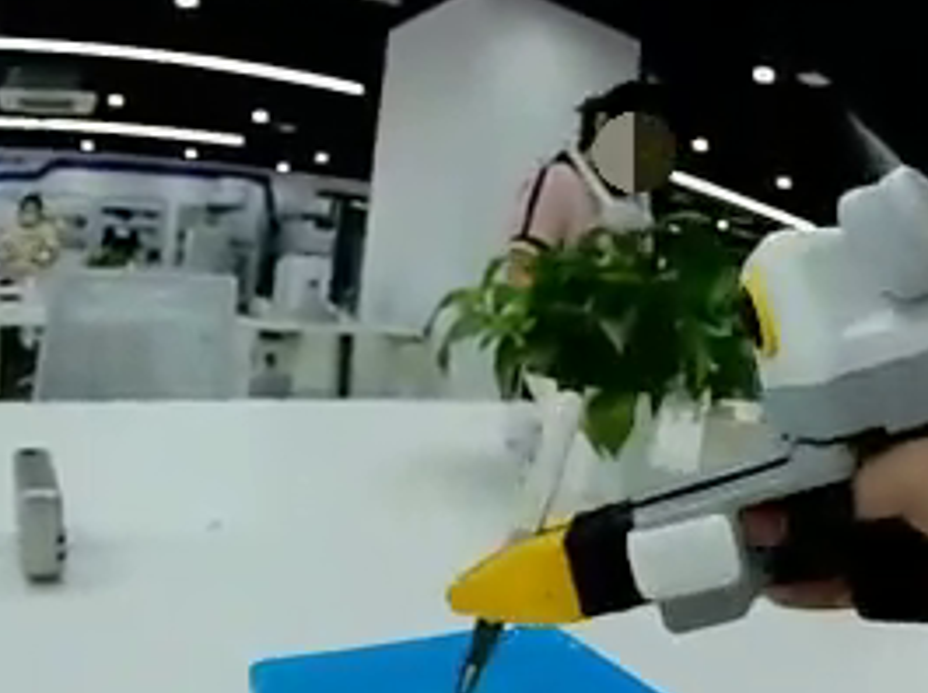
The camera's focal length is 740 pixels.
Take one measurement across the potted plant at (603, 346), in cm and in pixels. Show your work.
Actual size ~ 23.2 cm
Edges: (576, 244), (631, 447)
Size in the image = sqrt((631 - 576)**2 + (447 - 244)**2) = 210 px
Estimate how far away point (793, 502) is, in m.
0.183
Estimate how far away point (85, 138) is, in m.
4.549
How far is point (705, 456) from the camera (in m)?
0.721
